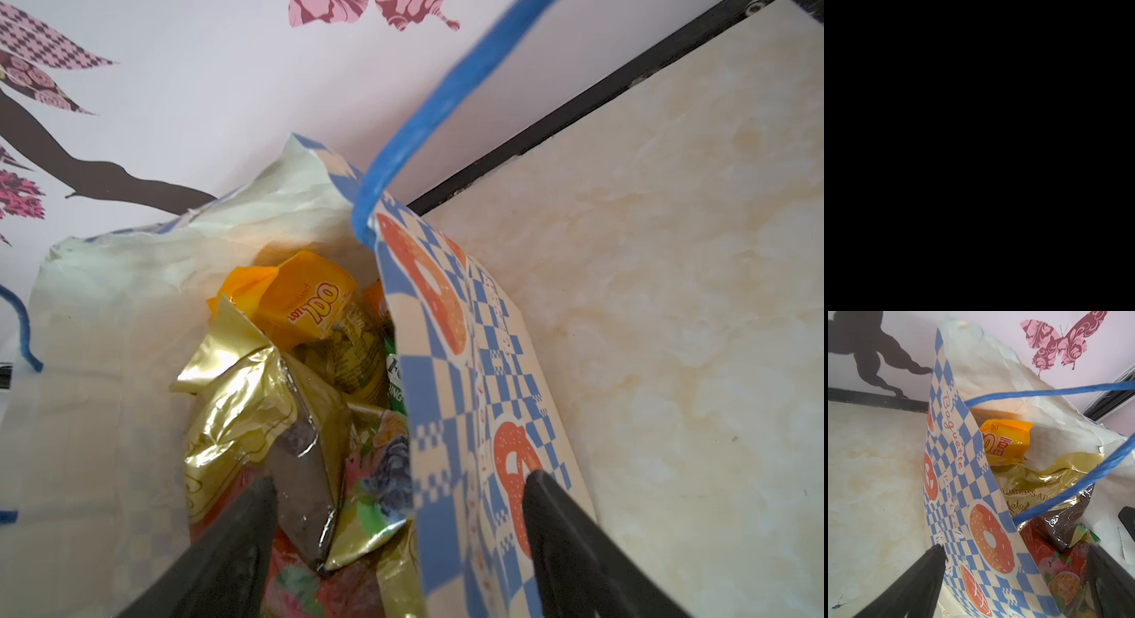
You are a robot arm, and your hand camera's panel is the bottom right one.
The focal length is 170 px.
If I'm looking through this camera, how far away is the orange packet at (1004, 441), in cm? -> Roughly 22.1 cm
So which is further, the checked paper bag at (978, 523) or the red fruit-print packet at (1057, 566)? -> The red fruit-print packet
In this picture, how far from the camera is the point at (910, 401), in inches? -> Roughly 16.4 in
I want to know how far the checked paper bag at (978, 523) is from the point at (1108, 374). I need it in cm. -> Roughly 51.9 cm
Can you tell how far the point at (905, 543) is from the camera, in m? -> Roughly 0.309 m
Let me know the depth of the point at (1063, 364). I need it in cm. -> Roughly 37.3 cm
